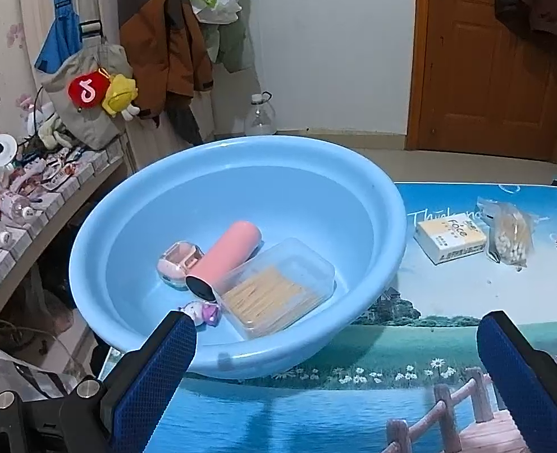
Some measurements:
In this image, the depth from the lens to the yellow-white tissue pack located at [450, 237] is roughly 30 cm.
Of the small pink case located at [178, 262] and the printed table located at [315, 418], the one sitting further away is the small pink case.
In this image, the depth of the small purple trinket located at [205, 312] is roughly 28 cm.
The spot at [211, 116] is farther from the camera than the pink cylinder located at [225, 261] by 138 cm.
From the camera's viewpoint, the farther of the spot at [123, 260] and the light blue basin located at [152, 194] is the light blue basin located at [152, 194].
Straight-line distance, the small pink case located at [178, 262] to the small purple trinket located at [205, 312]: 6 cm.
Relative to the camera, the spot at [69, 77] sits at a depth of 80 cm.
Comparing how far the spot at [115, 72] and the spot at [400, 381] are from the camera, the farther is the spot at [115, 72].
